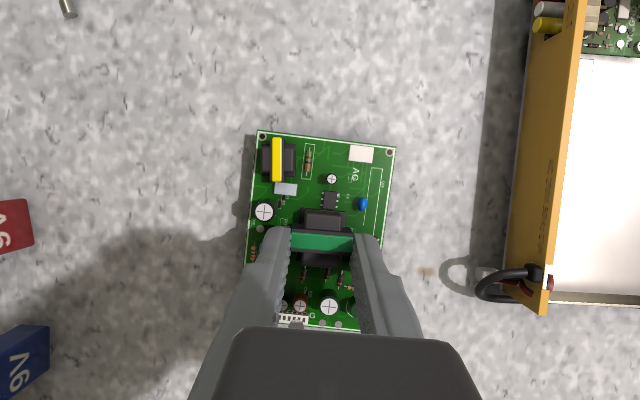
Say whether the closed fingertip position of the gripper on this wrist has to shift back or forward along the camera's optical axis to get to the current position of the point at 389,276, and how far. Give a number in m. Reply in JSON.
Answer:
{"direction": "back", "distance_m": 0.040}

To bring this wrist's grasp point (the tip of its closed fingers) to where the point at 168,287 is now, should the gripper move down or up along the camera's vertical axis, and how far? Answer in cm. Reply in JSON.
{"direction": "down", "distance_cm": 2.7}

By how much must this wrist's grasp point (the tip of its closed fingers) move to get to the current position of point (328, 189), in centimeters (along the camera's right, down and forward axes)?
(0.4, -2.7, 0.8)

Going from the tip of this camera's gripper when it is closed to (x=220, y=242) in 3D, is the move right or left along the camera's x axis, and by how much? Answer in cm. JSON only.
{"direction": "left", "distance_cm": 5.6}

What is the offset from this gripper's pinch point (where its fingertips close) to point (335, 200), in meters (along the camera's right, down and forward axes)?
(0.007, -0.022, 0.005)

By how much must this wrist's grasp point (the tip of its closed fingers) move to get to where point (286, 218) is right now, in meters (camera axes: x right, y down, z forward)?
(-0.017, -0.013, 0.009)

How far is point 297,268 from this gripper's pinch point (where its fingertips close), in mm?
21

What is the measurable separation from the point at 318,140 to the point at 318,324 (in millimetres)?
95

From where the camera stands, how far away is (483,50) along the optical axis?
187mm

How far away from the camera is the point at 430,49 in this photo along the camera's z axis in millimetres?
186

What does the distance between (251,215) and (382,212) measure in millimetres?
66

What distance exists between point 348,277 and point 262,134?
84 millimetres

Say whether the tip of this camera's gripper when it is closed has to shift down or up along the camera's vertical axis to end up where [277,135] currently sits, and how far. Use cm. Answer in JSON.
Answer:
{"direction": "up", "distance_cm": 5.4}

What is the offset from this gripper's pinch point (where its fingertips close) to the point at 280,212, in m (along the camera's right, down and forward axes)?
(-0.020, -0.016, 0.009)

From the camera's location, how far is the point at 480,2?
184mm

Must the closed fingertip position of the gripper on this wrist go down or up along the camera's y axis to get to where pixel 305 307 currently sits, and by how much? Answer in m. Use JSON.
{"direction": "down", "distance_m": 0.031}

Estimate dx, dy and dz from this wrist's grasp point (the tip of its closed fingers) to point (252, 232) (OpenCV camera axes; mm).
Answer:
(-35, -6, 10)

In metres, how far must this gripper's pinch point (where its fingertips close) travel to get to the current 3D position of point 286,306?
0.037

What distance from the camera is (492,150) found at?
7.57 inches

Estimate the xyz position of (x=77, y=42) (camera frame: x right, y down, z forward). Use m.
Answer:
(-0.127, -0.082, 0.182)
